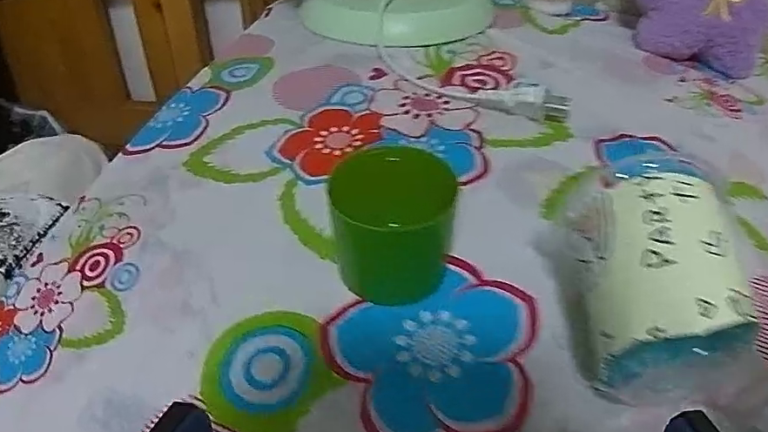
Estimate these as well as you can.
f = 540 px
**Could you tell me the width of the green cup? Reply in plain English.**
The true width of the green cup is 0.046 m.

**Could you tell me how long the green cup is in the real world? Reply in plain English.**
In real life, the green cup is about 0.067 m long.

**What's the depth to the green cup? Reply in plain English.**
The scene depth at the green cup is 0.232 m.

